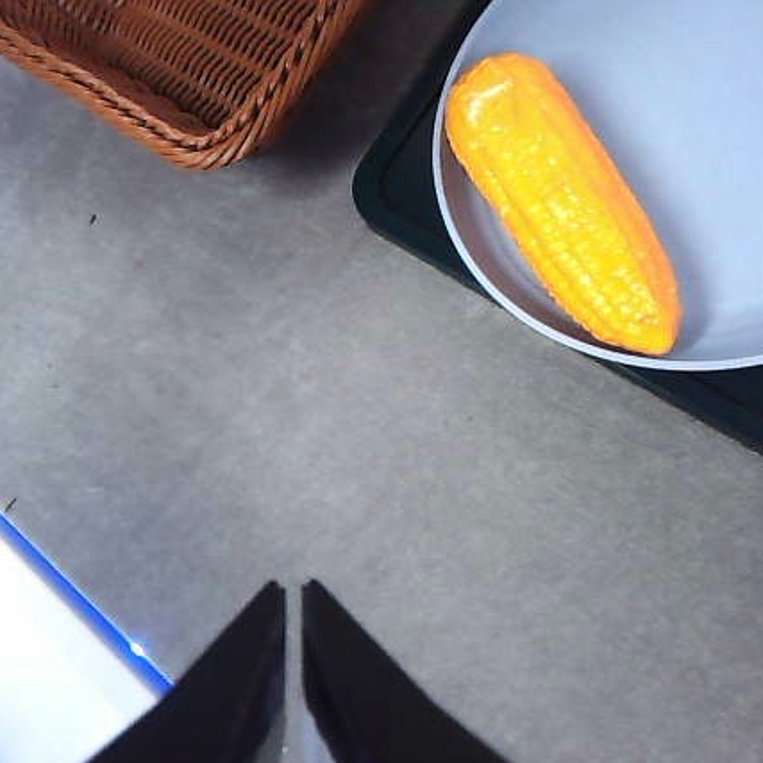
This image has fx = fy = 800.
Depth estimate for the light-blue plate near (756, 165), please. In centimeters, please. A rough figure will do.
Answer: approximately 31cm
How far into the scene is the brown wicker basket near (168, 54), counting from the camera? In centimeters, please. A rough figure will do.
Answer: approximately 43cm
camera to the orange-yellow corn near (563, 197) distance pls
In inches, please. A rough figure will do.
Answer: approximately 12in
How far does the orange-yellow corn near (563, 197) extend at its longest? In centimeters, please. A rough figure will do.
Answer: approximately 13cm
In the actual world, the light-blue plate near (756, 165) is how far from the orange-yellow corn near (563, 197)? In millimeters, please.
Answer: approximately 85mm
